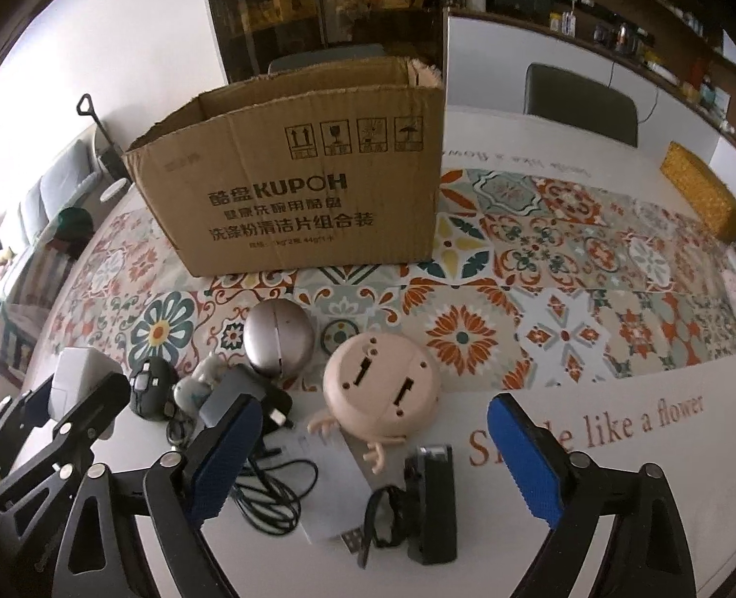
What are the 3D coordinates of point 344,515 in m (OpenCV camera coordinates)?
(-0.014, 0.121, 0.136)

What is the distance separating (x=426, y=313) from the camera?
0.230 meters

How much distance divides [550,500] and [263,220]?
0.232 meters

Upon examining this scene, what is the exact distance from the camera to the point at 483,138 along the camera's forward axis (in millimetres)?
420

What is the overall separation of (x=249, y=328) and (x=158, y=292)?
0.543ft

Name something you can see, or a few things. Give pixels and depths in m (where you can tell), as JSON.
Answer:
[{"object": "black rectangular gadget", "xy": [433, 503], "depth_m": 0.128}, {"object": "yellow woven basket", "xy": [706, 193]}, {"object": "open brown cardboard box", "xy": [301, 184], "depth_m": 0.189}, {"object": "black plug adapter", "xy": [237, 383], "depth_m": 0.176}, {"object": "shiny brown egg-shaped case", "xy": [278, 337], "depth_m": 0.195}, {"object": "patterned floral mat", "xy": [540, 281], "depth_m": 0.240}]

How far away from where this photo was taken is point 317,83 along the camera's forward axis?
243 mm

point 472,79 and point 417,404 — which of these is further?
point 472,79

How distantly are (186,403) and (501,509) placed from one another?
225mm

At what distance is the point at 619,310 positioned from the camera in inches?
8.42

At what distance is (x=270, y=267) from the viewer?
10.18 inches

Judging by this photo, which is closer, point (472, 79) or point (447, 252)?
point (447, 252)

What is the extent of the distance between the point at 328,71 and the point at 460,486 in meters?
0.363

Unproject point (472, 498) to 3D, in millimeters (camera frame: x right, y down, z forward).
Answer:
(64, 123, 148)

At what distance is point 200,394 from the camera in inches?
7.21

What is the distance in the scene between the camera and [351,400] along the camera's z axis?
15.7cm

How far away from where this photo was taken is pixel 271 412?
0.166 m

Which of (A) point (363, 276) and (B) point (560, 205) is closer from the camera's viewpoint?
(A) point (363, 276)
